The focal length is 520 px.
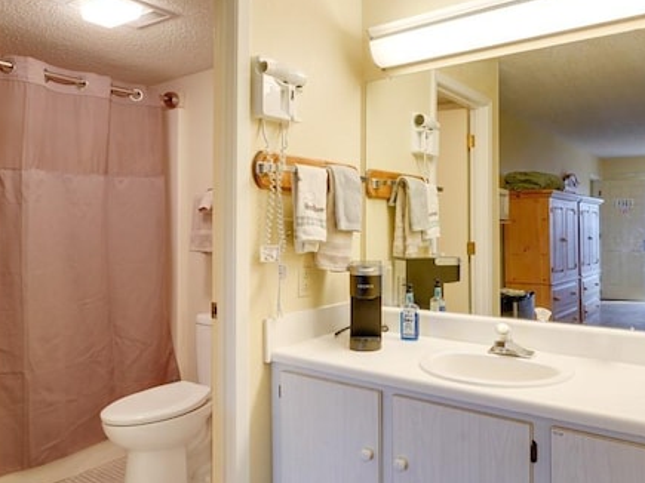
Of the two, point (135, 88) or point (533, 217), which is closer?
point (533, 217)

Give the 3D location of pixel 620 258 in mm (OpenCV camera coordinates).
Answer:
(1025, 58, 1687)

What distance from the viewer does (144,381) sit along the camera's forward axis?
3.10 meters

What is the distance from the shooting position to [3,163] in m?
2.57

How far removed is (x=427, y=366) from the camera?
5.12ft

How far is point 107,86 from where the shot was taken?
9.67 ft

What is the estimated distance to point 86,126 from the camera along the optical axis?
9.41 feet

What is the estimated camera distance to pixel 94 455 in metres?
2.84

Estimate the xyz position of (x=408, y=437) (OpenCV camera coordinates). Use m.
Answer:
(0.25, 0.56, 1.48)

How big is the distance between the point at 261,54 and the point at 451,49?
2.33ft

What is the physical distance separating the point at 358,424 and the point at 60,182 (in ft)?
6.68

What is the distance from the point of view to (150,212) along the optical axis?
3.16 metres

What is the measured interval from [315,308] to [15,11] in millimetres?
1777

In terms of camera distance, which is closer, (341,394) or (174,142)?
(341,394)

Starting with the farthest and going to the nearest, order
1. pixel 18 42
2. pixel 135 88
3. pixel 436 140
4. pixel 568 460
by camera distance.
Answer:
pixel 135 88, pixel 18 42, pixel 436 140, pixel 568 460

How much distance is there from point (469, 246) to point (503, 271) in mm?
169

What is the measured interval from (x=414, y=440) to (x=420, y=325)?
63cm

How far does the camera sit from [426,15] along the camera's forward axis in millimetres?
1913

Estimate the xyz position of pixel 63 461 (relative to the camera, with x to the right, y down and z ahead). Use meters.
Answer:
(-1.27, 1.08, 2.72)

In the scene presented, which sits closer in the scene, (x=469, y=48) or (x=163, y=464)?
(x=469, y=48)

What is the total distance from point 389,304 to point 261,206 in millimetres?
733

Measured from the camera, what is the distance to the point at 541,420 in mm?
1243

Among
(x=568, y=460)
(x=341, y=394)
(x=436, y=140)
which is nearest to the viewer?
(x=568, y=460)
